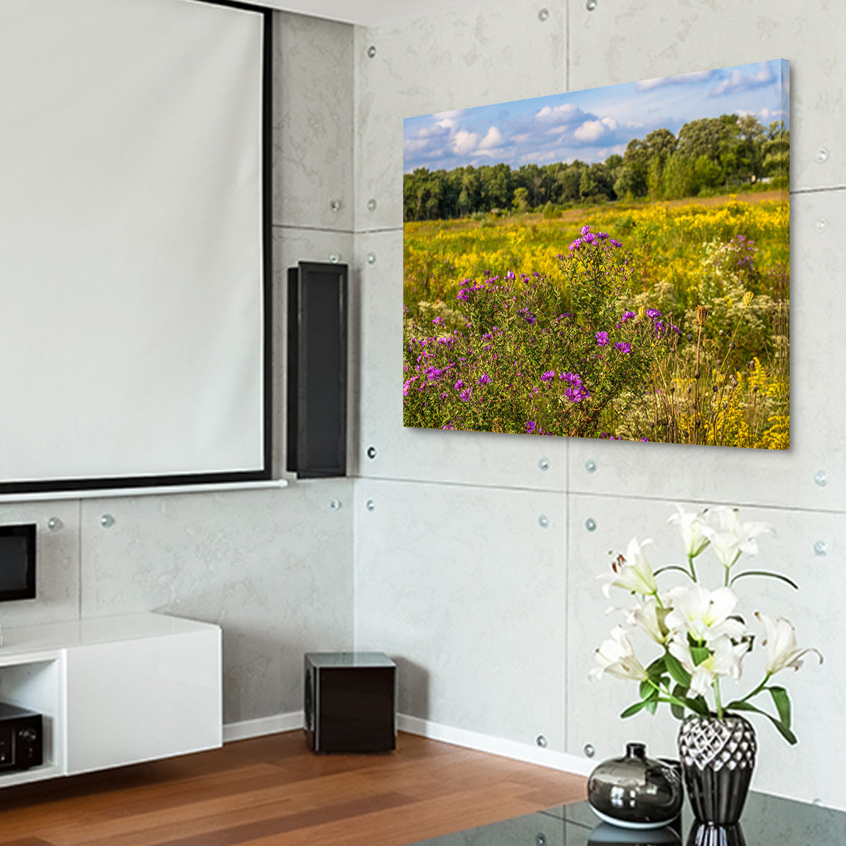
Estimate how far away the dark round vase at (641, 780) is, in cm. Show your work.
Edges: (586, 786), (683, 786)
Physical size ≈ 19.6 cm
Size in the image = 683 - 586 = 97 px
Focal length ≈ 1300 px
Distance = focal length · physical size / size in the image = 1300 · 19.6 / 97 = 262.7 cm
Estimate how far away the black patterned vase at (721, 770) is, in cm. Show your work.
Edges: (715, 716), (715, 826)
Physical size ≈ 21.0 cm
Size in the image = 826 - 716 = 110 px
Distance = focal length · physical size / size in the image = 1300 · 21.0 / 110 = 248.2 cm
